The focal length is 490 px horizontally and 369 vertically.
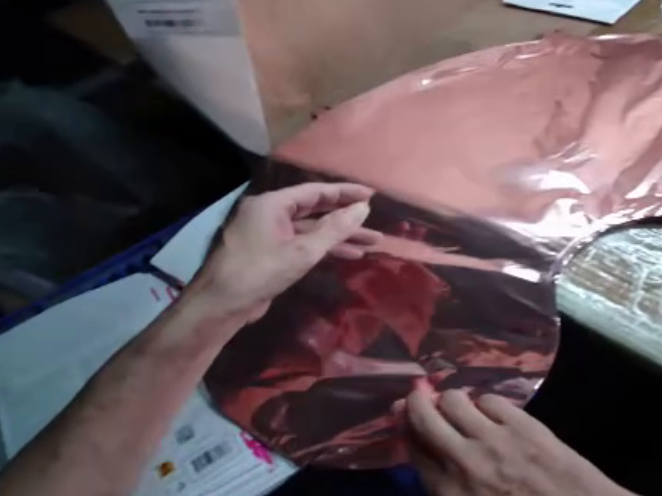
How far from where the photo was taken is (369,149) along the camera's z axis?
1.405 feet

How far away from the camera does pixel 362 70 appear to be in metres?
0.51

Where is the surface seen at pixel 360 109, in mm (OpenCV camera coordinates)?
(30, -183, 468)

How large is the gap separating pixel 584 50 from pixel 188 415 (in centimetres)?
54.6

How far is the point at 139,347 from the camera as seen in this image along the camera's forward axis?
25.8 centimetres

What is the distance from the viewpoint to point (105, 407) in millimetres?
256

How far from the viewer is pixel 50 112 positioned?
83.7cm

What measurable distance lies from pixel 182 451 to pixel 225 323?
157mm

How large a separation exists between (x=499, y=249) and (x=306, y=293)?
166 millimetres

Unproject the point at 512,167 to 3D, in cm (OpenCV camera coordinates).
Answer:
(14.9, -8.8, 37.7)

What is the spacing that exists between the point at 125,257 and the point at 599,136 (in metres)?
0.50

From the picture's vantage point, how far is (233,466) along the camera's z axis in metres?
0.34

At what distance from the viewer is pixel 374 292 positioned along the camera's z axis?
407 mm

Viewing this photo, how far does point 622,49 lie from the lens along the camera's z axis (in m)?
0.42

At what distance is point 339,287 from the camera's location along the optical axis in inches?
16.35

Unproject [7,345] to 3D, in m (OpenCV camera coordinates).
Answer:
(-0.259, 0.102, 0.449)

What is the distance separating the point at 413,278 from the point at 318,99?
270 mm

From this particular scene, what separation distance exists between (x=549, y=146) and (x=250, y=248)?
0.907 ft
